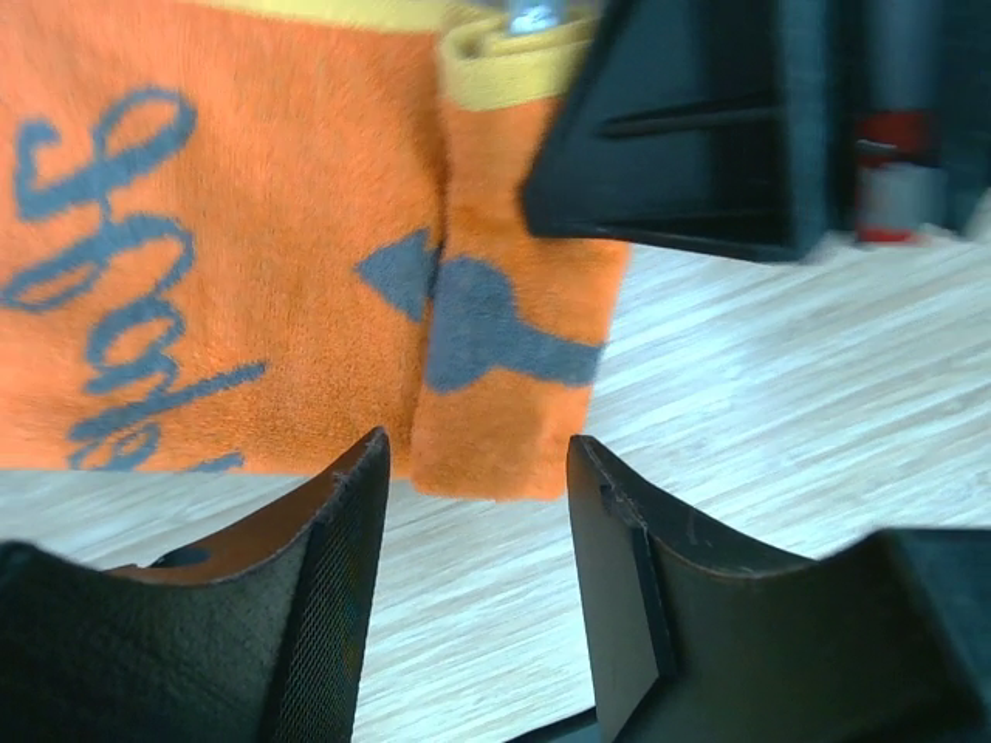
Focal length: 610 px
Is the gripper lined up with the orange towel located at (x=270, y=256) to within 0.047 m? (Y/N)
N.

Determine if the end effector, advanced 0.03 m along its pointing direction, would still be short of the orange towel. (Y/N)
Y.

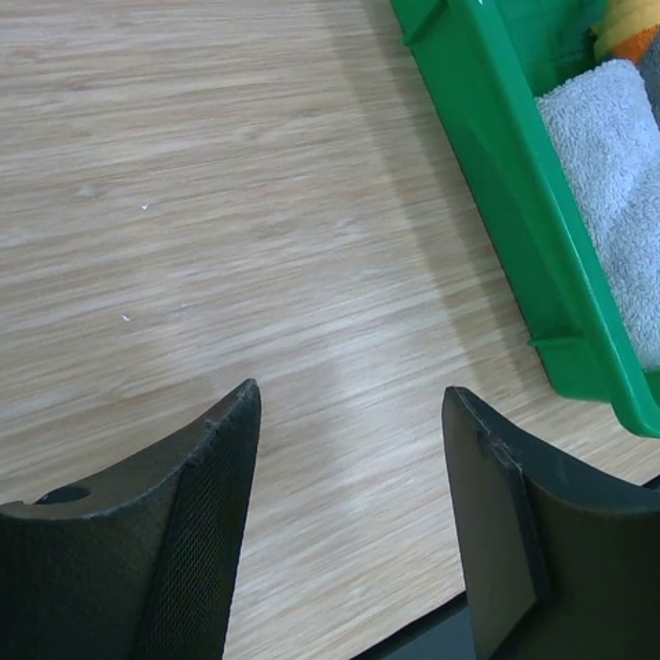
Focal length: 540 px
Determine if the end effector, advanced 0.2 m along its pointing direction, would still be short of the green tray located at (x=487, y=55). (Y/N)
N.

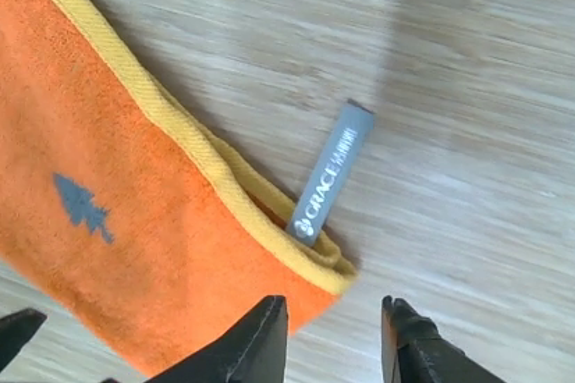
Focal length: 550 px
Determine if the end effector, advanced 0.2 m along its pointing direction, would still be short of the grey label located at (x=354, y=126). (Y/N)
N.

